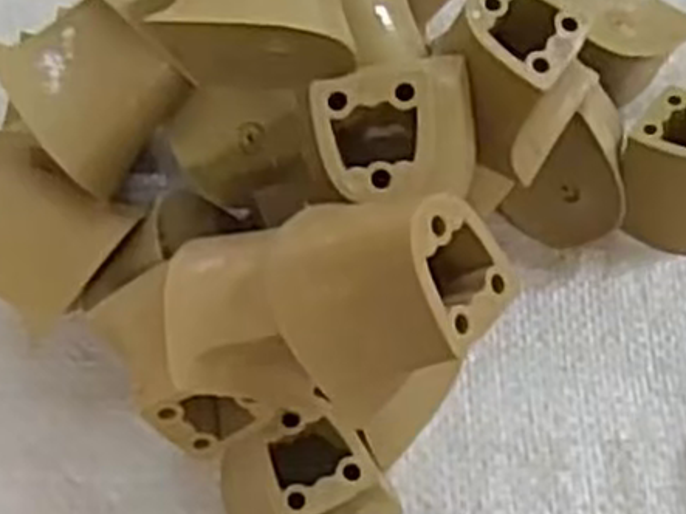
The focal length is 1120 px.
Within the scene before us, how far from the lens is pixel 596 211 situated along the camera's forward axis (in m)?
0.35

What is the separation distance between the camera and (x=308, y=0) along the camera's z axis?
10.54 inches

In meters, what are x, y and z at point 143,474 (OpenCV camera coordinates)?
(-0.056, 0.062, 0.325)

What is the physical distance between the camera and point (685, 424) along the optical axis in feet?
1.09

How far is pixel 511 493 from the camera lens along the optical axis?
1.061 feet

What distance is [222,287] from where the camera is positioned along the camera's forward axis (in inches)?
10.44

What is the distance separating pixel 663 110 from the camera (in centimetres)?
35.5

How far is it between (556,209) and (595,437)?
75mm

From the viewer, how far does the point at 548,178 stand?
14.04 inches

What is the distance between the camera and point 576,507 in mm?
320

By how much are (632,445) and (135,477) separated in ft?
0.48

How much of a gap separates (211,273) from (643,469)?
0.477ft

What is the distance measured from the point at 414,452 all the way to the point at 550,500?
0.137 ft

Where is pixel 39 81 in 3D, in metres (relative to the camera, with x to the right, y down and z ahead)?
(-0.076, -0.044, 0.289)

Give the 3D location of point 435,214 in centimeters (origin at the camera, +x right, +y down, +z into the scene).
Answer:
(2.0, -0.9, 23.4)

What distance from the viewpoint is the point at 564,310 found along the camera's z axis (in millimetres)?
354
